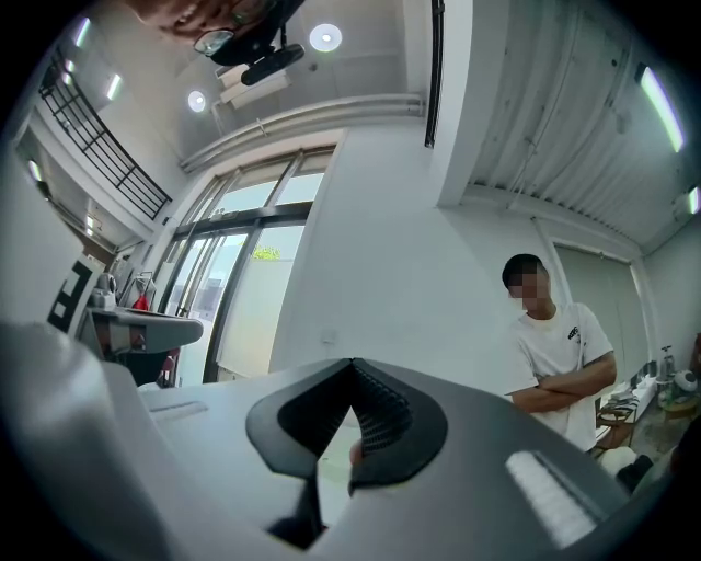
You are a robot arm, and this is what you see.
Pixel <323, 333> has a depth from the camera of 101 cm.
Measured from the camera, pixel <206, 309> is 165 cm away.
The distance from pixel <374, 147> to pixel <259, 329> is 263 cm.
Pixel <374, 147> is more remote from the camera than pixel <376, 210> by 53 cm.
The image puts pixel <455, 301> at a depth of 97 cm.
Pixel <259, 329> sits 145 cm from the camera.
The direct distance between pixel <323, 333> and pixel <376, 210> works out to 108 cm.
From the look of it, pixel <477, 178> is 119 cm from the camera.
